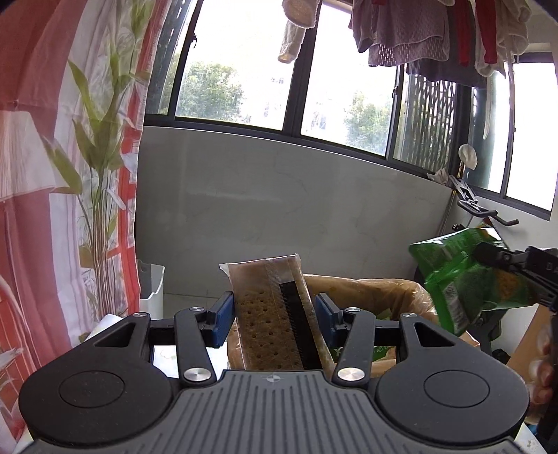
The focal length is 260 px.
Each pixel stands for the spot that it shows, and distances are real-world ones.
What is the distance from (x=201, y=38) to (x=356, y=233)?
63.38 inches

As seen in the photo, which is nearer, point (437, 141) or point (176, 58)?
point (176, 58)

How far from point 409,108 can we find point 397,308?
6.295 feet

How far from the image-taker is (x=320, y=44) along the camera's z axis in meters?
1.364

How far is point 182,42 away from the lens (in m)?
1.196

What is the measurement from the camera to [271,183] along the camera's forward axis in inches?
57.39

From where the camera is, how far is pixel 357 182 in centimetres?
156.6

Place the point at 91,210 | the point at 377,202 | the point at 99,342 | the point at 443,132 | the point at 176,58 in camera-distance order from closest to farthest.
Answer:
the point at 99,342 < the point at 91,210 < the point at 176,58 < the point at 377,202 < the point at 443,132

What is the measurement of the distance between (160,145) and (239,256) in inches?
31.31

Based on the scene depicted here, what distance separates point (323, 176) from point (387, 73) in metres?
0.984

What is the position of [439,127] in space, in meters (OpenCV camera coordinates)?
(1.445, -0.944, 1.795)

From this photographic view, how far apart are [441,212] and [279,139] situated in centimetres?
137.8

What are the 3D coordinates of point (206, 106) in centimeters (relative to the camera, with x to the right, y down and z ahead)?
(-39.8, -76.4, 137.1)

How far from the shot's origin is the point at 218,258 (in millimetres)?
1532

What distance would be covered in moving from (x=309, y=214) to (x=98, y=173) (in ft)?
4.115

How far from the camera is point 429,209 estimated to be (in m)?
1.735

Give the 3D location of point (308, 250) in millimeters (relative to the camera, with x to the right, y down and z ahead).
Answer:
(215, 92, 1642)

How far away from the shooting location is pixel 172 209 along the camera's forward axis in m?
1.380

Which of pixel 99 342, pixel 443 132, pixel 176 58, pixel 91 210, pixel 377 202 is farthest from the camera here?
pixel 443 132

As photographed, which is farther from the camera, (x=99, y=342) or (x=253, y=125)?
(x=253, y=125)

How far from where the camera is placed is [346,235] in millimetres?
1665

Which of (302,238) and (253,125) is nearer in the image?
(253,125)

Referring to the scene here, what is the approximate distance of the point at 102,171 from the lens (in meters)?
0.476
